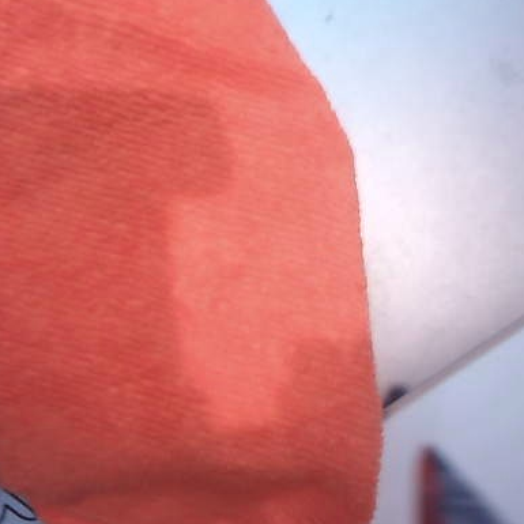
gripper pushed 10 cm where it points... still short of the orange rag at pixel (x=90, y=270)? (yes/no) No
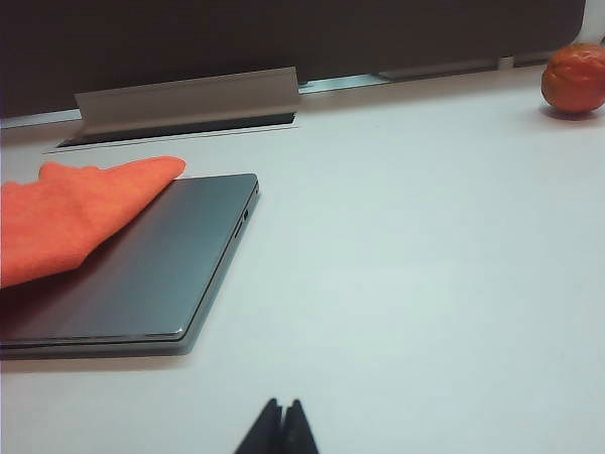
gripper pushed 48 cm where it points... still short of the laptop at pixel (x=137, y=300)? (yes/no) No
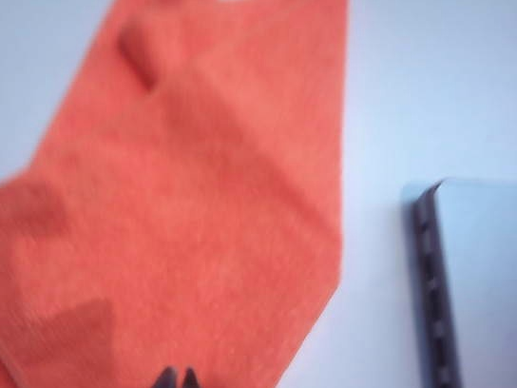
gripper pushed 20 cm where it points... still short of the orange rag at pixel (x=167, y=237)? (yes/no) No
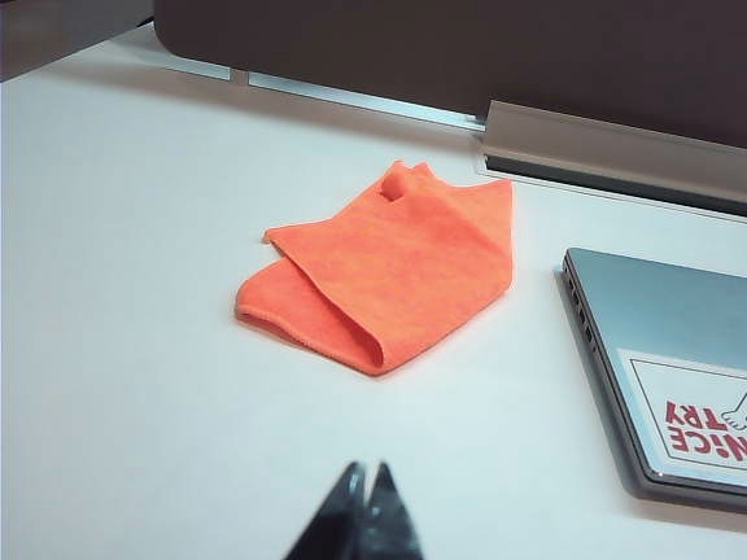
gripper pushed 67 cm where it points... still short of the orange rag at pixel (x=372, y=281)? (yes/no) No
